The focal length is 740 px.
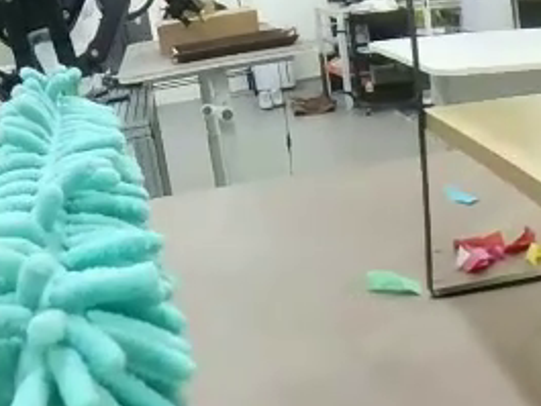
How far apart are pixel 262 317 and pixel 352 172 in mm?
393

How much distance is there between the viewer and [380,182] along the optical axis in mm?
910

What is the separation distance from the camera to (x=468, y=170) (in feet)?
3.027

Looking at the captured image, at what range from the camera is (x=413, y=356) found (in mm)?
536

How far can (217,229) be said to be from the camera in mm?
835

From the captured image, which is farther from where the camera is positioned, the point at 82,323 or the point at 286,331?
the point at 286,331

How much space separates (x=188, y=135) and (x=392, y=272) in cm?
370.2

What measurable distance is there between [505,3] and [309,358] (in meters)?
5.406

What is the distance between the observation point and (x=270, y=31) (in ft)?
7.951

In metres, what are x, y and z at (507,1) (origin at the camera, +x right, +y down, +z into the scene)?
(1.848, -1.572, 5.371)

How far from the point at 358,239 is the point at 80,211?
54.8 centimetres

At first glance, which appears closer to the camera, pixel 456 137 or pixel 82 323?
pixel 82 323

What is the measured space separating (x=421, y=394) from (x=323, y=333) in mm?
118

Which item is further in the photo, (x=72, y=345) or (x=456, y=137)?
(x=456, y=137)

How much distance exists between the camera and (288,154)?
13.723 ft

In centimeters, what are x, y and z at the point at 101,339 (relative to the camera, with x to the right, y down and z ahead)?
(-3.6, 2.9, 15.2)

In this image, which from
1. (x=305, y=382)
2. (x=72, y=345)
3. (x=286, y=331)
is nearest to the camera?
(x=72, y=345)

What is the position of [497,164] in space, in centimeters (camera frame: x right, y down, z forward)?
(14.0, -2.6, 43.9)

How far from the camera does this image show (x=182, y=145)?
13.531 feet

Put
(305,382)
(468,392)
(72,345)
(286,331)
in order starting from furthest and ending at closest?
(286,331) → (305,382) → (468,392) → (72,345)

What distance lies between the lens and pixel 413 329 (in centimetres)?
57.4

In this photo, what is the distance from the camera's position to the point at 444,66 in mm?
1693

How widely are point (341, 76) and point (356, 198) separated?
543.6 centimetres
